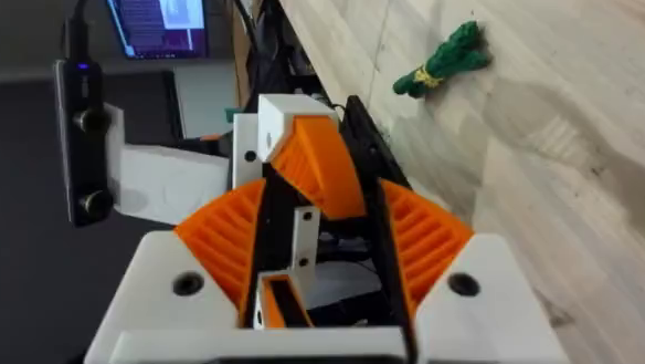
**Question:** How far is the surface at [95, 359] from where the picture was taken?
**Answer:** 9.4 centimeters

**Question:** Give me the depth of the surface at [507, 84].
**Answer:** 28.4 centimeters

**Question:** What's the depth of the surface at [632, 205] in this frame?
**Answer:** 21.8 centimeters

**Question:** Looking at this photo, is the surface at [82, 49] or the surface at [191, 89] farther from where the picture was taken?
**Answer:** The surface at [191, 89]

